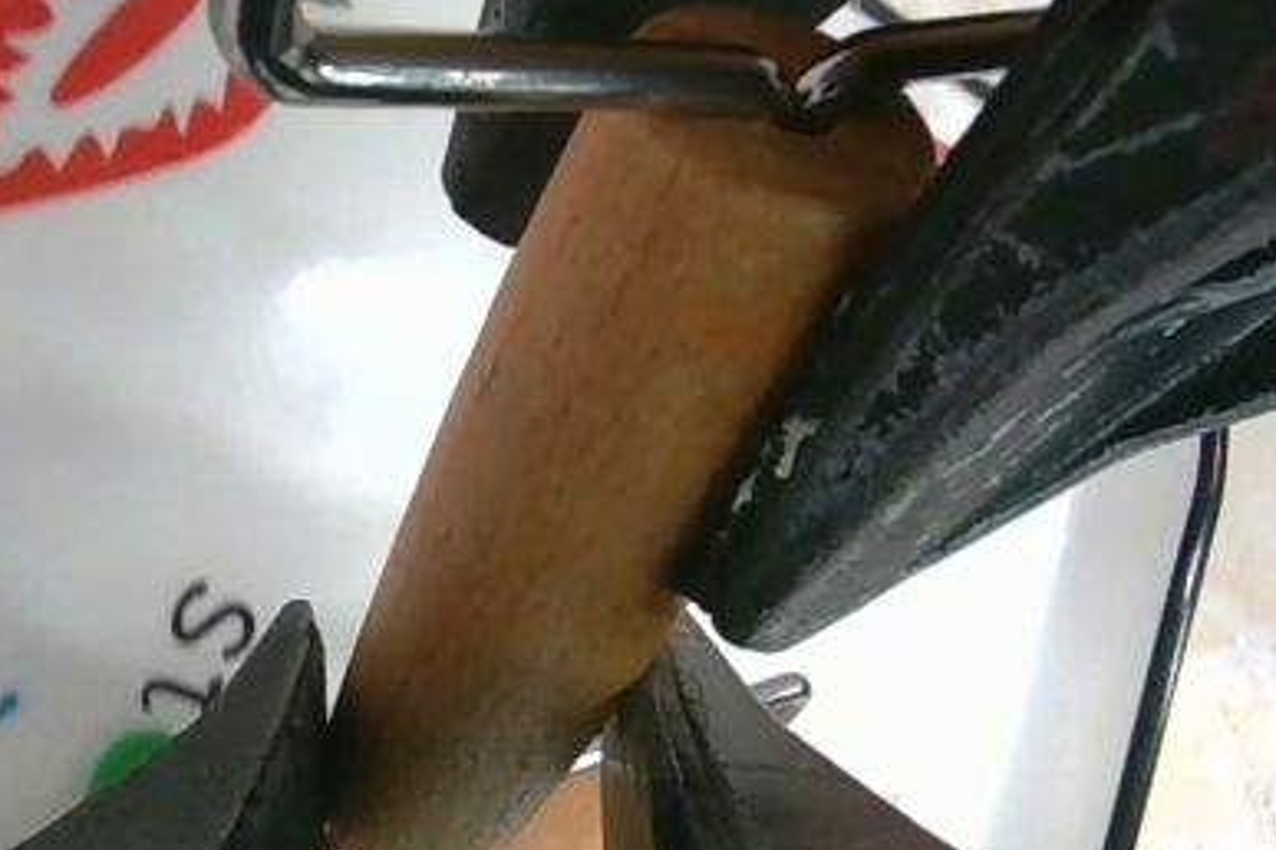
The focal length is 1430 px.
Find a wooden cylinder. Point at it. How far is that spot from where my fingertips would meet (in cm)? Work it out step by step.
Where the fingertips would meet: pixel (491, 634), depth ≈ 14.9 cm
Wooden cylinder: pixel (707, 215), depth ≈ 7.7 cm
Forward = object depth - fingertip depth = 7.7 - 14.9 = -7.2 cm
Right of the fingertips ≈ 1.2 cm
Down from the fingertips ≈ -3.2 cm
Total distance = √(forward² + right² + down²) = √((-7.2)² + 1.2² + (-3.2)²) = 8.0 cm
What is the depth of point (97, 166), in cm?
17.8
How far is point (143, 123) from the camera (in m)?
0.18
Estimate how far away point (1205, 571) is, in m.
0.27
